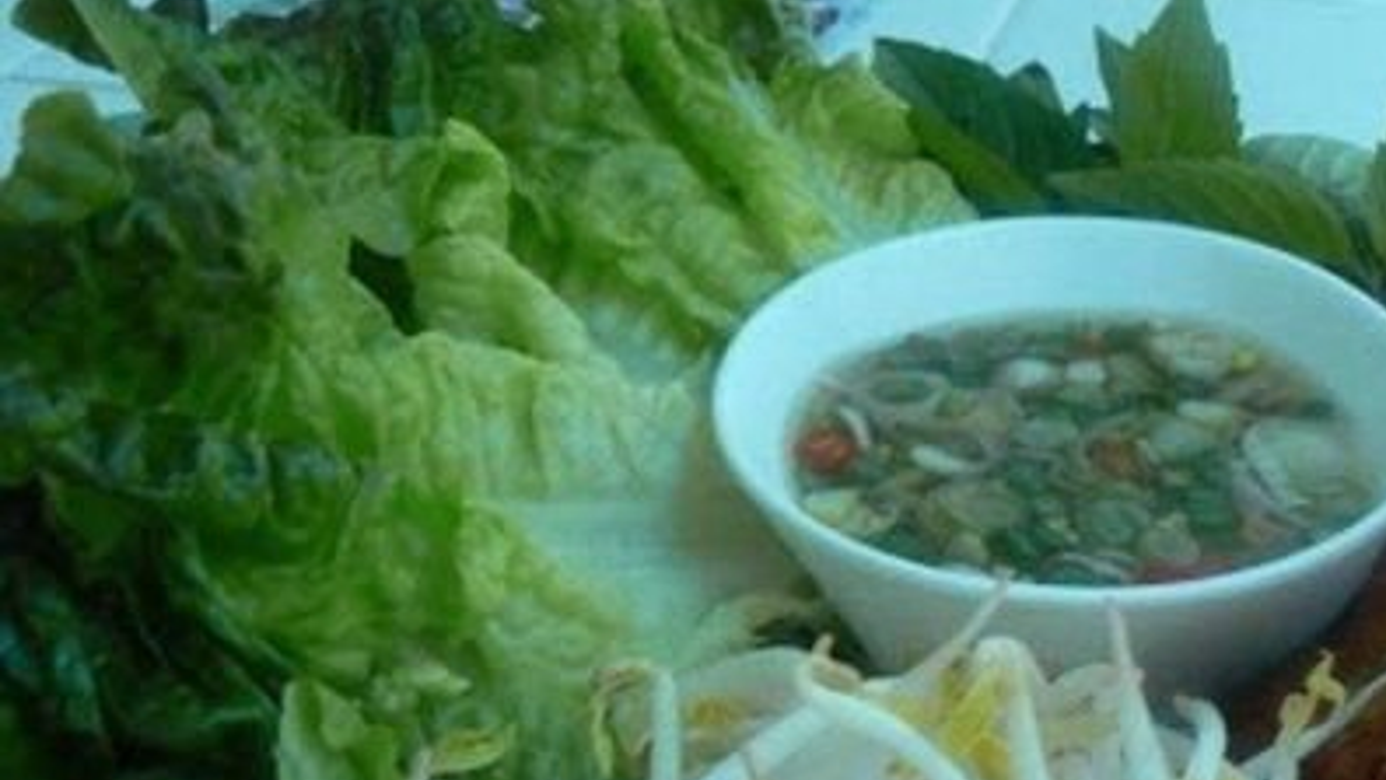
Checking: how far is the white bowl @ 1086,288 from my camera right now?
=> 59.5 cm
What's the physical length of the dipping sauce?
=> 7.9 cm
From the camera's point of view, which is nearer: the bowl rim @ 1076,592 or the herb sprig?
=> The bowl rim
